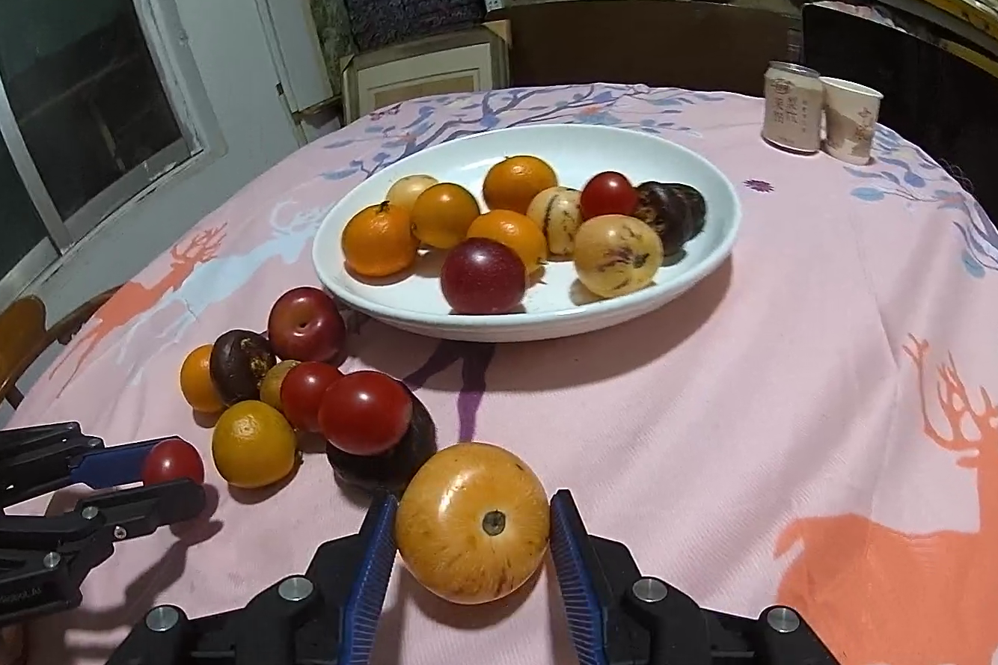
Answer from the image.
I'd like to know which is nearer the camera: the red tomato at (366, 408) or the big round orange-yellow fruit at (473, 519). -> That would be the big round orange-yellow fruit.
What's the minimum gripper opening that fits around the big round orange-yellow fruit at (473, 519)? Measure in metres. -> Roughly 0.041 metres.
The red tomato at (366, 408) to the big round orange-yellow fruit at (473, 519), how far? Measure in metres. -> Around 0.056 metres.
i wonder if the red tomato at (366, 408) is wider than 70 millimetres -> nope
